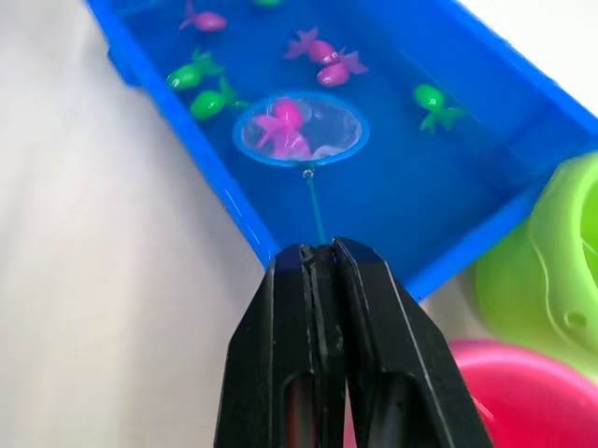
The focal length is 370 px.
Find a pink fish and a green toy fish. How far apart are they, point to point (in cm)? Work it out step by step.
Pink fish: pixel (322, 53), depth ≈ 25.7 cm
Green toy fish: pixel (188, 77), depth ≈ 24.3 cm
Gap in the image plane ≈ 9.3 cm
Depth gap = 25.7 - 24.3 = 1.4 cm
Straight-line distance = √(gap in the image plane² + depth gap²) = √(9.3² + 1.4²) = 9.4 cm
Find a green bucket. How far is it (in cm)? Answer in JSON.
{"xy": [536, 280], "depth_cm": 15.6}
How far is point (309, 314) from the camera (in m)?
0.063
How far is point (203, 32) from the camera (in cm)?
26.4
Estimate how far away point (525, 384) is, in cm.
13.8
